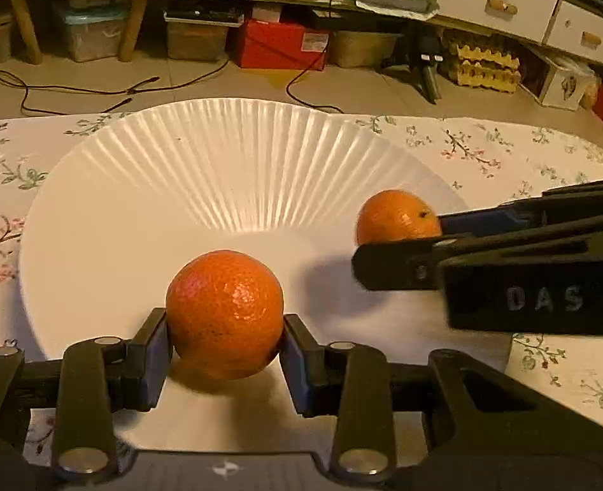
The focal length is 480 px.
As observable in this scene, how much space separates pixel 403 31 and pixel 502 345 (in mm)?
1213

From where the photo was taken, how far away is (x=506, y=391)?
84 millimetres

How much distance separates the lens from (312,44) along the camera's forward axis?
3.671 feet

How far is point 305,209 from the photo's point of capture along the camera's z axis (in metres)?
0.252

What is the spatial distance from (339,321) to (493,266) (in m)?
0.113

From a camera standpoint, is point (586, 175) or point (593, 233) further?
point (586, 175)

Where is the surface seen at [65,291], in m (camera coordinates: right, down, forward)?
(-0.084, 0.018, 0.156)

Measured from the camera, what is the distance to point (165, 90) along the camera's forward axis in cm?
97.0

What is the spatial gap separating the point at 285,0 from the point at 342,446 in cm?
111.2

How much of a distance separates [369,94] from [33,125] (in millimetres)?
997

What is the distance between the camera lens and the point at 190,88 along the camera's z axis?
0.996 meters

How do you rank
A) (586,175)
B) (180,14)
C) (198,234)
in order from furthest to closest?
1. (180,14)
2. (586,175)
3. (198,234)

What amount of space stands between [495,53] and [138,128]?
140.9 centimetres

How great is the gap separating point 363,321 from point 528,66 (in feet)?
5.205

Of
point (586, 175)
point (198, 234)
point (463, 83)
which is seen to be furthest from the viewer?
point (463, 83)

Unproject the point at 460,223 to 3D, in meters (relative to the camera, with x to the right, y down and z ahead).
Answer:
(0.069, -0.009, 0.197)

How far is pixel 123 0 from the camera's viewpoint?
3.131 feet

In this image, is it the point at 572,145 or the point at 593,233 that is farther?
the point at 572,145

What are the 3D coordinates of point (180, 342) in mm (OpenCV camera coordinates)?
(-35, 29, 135)

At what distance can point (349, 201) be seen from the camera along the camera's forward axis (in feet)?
0.836

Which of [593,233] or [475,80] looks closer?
[593,233]

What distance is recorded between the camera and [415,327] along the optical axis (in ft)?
0.675

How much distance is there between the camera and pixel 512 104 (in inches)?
54.23
